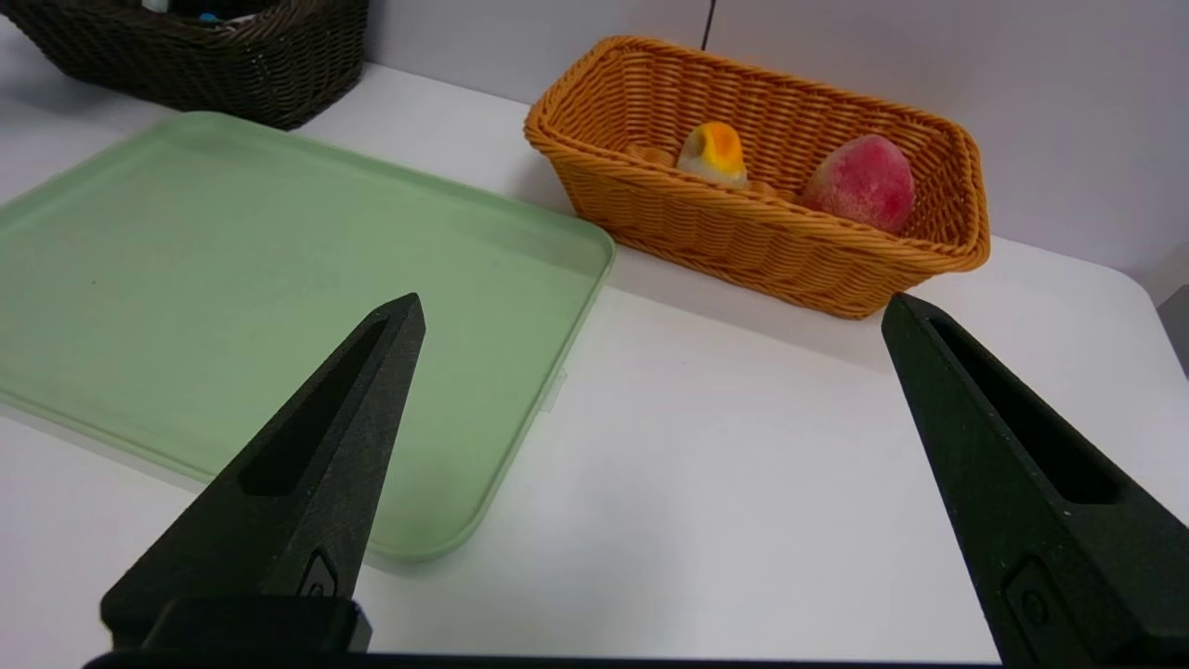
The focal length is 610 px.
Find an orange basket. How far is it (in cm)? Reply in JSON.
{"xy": [744, 231], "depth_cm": 37.8}
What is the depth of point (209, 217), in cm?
41.5
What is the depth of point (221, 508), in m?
0.069
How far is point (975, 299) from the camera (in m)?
0.453
